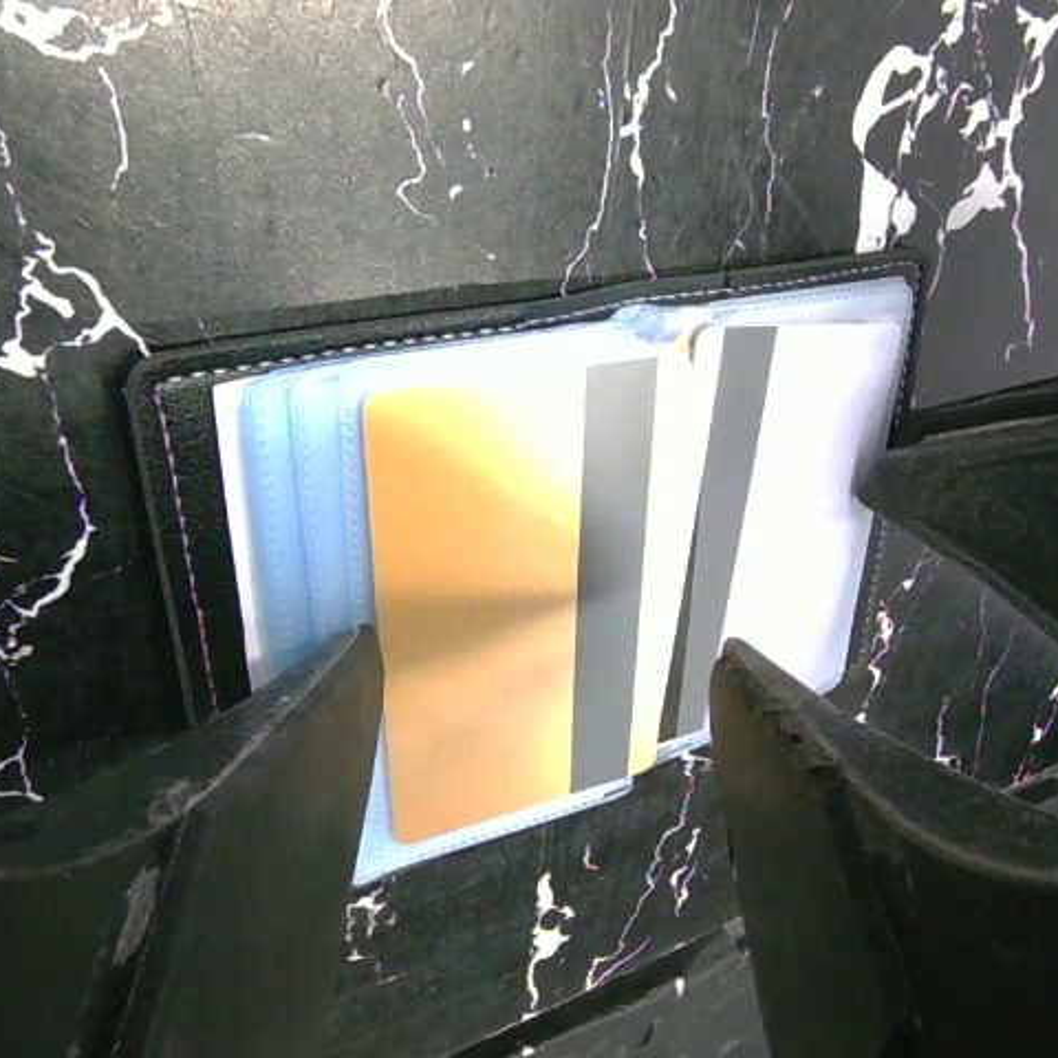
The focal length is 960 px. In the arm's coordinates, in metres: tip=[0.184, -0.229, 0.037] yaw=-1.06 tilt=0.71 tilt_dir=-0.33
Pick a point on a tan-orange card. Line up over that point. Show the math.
Tan-orange card: at (472, 596)
Where the gripper would land: (498, 619)
Offset right in the image ≈ -0.004 m
Offset up in the image ≈ 0.005 m
Image right, in the arm's axes = (cos(yaw), sin(yaw)) = (cos(-1.06), sin(-1.06)) = (0.489, -0.872)
Image up, in the arm's axes = (-sin(yaw), cos(yaw)) = (0.872, 0.489)
Move = offset right × image right + offset up × image up = -0.004 × (0.489, -0.872) + 0.005 × (0.872, 0.489) = (0.002, 0.006) m
Target = tip + move = (0.184, -0.229) + (0.002, 0.006) = (0.186, -0.223) m
Distance to move = √(0.002² + 0.006²) = 0.006 m
Lined up to begin with (within 0.02 m)? 0.006 < 0.02, so yes
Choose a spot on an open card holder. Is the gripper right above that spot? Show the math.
Open card holder: at (175, 552)
Where the gripper would land: (498, 619)
Offset right in the image ≈ -0.047 m
Offset up in the image ≈ 0.022 m
Image right, in the arm's axes = (cos(yaw), sin(yaw)) = (cos(-1.06), sin(-1.06)) = (0.489, -0.872)
Image up, in the arm's axes = (-sin(yaw), cos(yaw)) = (0.872, 0.489)
Move = offset right × image right + offset up × image up = -0.047 × (0.489, -0.872) + 0.022 × (0.872, 0.489) = (-0.004, 0.052) m
Target = tip + move = (0.184, -0.229) + (-0.004, 0.052) = (0.180, -0.177) m
Distance to move = √((-0.004)² + 0.052²) = 0.052 m
Lined up (within 0.02 m)? 0.052 ≥ 0.02, so no
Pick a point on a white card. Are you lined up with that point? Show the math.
White card: at (814, 508)
Where the gripper would land: (498, 619)
Offset right in the image ≈ 0.076 m
Offset up in the image ≈ 0.002 m
Image right, in the arm's axes = (cos(yaw), sin(yaw)) = (cos(-1.06), sin(-1.06)) = (0.489, -0.872)
Image up, in the arm's axes = (-sin(yaw), cos(yaw)) = (0.872, 0.489)
Move = offset right × image right + offset up × image up = 0.076 × (0.489, -0.872) + 0.002 × (0.872, 0.489) = (0.039, -0.065) m
Target = tip + move = (0.184, -0.229) + (0.039, -0.065) = (0.223, -0.294) m
Distance to move = √(0.039² + (-0.065)²) = 0.076 m
Lined up (within 0.02 m)? 0.076 ≥ 0.02, so no
